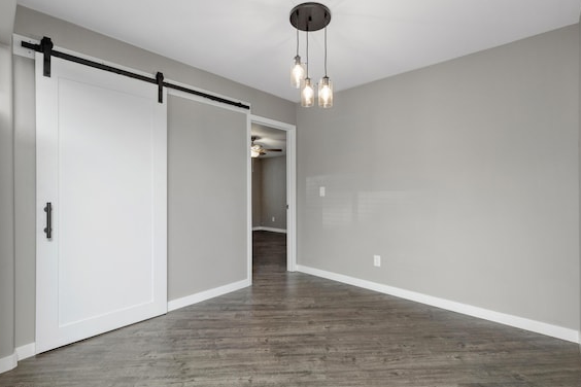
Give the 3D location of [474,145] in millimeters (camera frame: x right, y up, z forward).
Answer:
(1773, 461, 2826)

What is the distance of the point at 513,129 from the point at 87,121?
363cm

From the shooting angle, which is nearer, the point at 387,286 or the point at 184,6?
the point at 184,6

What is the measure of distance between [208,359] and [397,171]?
2635 mm

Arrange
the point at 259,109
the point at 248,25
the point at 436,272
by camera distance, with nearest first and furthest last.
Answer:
1. the point at 248,25
2. the point at 436,272
3. the point at 259,109

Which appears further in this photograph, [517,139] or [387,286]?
[387,286]

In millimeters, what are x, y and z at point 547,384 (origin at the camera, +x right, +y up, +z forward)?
(1616, -1200, 1829)

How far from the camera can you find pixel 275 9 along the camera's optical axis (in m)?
2.21

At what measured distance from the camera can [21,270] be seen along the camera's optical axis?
217 centimetres

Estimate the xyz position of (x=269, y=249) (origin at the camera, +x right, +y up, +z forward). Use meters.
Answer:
(-0.44, -1.18, 6.30)

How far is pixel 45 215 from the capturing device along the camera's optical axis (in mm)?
2262

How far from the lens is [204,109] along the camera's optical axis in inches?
131

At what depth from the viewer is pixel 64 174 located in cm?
235

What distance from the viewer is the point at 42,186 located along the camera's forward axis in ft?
7.36

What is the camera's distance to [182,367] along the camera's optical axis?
2074mm

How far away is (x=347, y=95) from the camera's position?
3.87 meters

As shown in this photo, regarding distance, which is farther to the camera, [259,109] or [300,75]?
[259,109]

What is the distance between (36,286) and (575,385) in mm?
3687

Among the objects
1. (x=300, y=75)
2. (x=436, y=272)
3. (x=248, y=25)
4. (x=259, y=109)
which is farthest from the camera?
(x=259, y=109)

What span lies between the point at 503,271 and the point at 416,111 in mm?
1790

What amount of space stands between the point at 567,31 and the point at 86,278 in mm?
4366

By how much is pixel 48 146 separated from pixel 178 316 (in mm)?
1823

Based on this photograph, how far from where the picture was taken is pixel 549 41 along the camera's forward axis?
7.95ft
